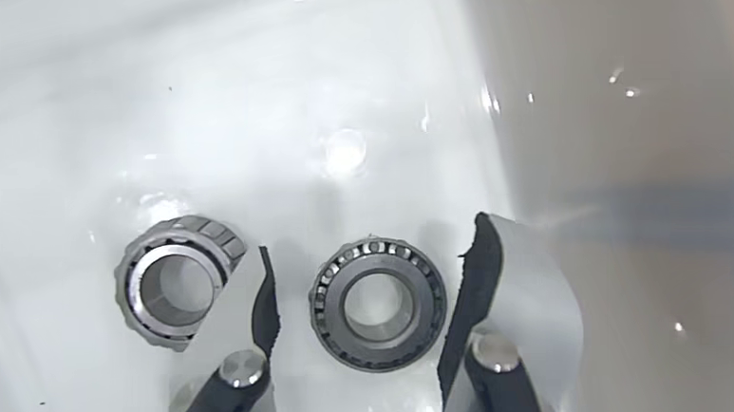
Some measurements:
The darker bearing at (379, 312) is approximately 39mm in width.
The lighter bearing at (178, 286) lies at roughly 132mm from the camera.
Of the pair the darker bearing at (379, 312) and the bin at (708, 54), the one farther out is the darker bearing.
